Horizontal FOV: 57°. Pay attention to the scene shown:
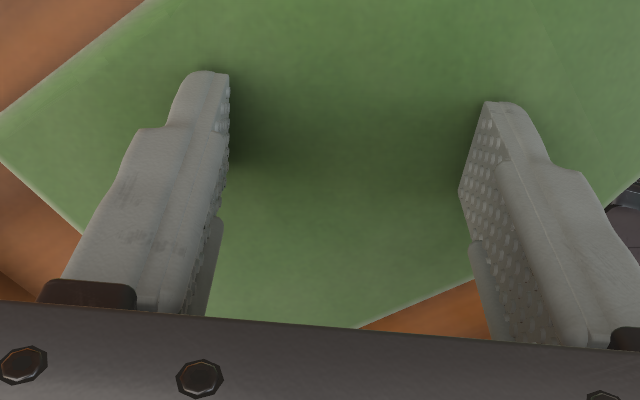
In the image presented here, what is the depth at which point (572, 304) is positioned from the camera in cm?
9.1

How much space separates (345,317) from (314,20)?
0.097 m

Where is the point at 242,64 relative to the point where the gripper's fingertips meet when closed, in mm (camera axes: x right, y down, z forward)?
(-27, -16, -9)

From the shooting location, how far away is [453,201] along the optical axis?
0.164 m

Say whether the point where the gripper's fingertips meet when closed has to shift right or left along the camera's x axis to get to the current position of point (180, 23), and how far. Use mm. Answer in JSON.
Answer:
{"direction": "left", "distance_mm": 40}

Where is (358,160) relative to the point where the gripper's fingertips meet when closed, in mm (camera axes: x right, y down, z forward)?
(2, 6, 5)

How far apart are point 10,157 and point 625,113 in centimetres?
16.7

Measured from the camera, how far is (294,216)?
17.0 cm

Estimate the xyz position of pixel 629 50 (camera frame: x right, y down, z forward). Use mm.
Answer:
(80, -39, 154)

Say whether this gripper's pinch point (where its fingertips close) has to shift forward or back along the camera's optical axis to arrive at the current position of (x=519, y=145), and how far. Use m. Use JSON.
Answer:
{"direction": "back", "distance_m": 0.024}

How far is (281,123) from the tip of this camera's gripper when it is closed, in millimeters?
18

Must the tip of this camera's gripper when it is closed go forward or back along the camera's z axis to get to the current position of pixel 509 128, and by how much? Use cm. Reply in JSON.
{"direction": "back", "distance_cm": 1.8}

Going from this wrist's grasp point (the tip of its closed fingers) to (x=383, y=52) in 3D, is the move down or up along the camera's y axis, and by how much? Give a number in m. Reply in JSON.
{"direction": "up", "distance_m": 0.018}

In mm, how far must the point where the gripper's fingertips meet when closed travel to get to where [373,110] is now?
9

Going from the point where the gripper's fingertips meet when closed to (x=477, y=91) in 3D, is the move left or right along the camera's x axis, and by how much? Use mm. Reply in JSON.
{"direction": "right", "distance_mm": 31}

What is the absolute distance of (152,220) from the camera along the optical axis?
9.4 cm

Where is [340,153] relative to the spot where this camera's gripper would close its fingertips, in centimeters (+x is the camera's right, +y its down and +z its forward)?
(-0.2, 0.4, 0.4)

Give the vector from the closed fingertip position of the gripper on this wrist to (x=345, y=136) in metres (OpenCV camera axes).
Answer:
(-0.001, 0.000, 0.001)

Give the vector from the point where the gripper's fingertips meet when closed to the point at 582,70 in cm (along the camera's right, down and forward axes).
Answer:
(5.9, -1.7, -0.1)

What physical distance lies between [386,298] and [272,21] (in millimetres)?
93
